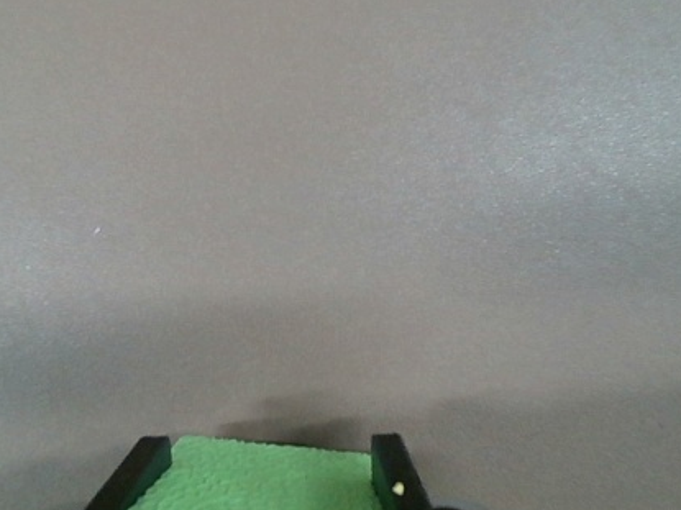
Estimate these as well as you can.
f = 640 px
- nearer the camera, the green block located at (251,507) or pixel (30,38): the green block located at (251,507)
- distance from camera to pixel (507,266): 19.1 cm
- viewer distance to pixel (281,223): 19.2 cm
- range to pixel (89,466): 19.3 cm
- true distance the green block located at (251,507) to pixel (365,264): 8.1 cm
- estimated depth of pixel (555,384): 19.1 cm
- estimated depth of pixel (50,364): 19.3 cm
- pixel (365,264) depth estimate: 19.1 cm
